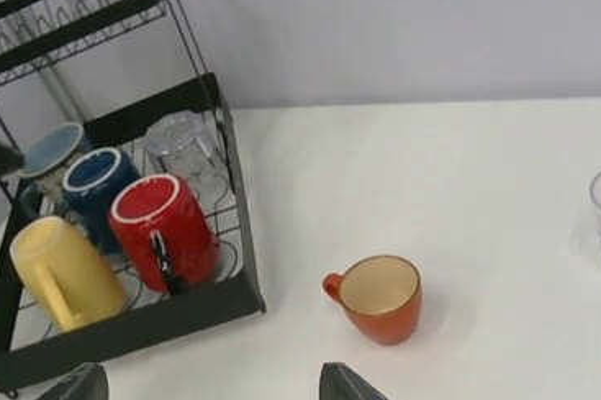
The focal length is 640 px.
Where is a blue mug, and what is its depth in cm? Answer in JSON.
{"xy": [105, 171], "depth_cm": 68.1}
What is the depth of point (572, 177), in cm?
57.7
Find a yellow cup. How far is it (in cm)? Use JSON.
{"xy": [61, 269], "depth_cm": 59.7}
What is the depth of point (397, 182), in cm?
66.3
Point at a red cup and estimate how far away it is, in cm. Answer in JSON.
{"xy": [156, 220], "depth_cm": 58.1}
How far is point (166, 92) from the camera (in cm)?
85.7
